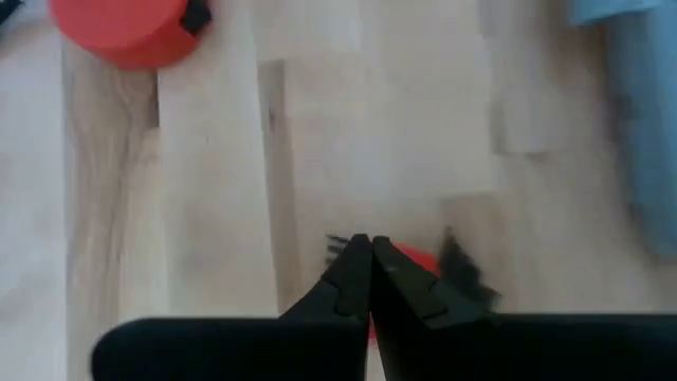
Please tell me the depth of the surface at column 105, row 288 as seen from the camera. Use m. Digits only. 0.144
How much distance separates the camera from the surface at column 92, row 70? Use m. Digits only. 0.159
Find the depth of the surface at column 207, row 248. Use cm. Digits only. 14.2
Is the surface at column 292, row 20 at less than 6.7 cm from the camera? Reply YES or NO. NO.
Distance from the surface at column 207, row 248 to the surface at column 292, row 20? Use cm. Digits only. 10.6
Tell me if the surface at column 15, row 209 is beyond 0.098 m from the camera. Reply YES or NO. YES.
